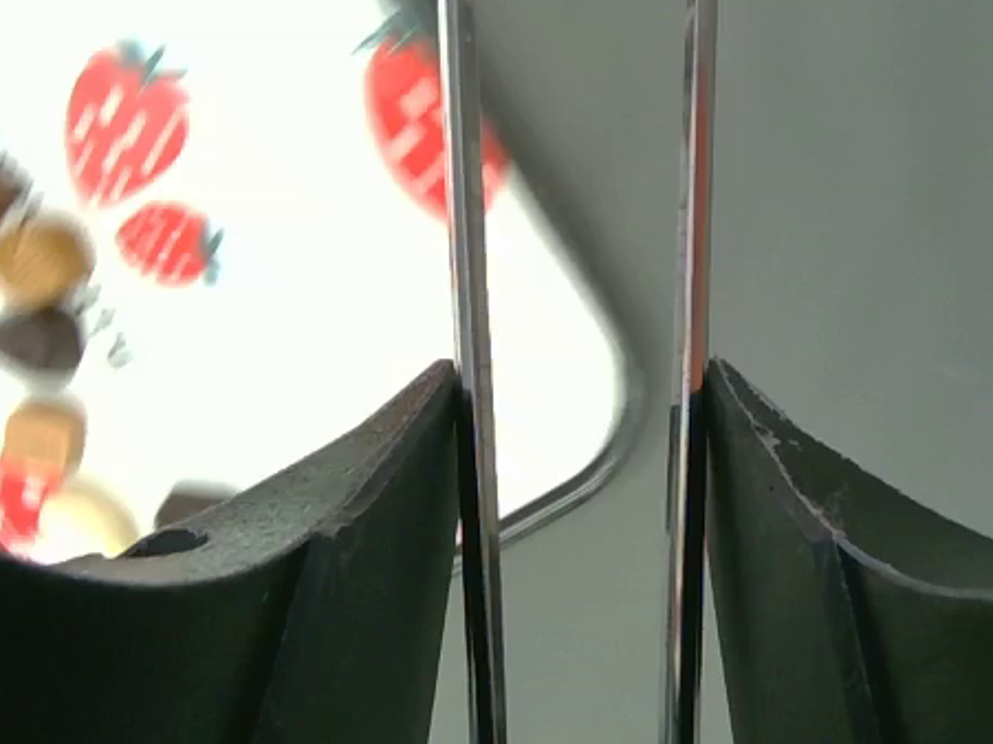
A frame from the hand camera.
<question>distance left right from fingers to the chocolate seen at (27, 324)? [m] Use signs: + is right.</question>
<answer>-0.199</answer>
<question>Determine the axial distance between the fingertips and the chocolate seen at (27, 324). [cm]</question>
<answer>9.7</answer>
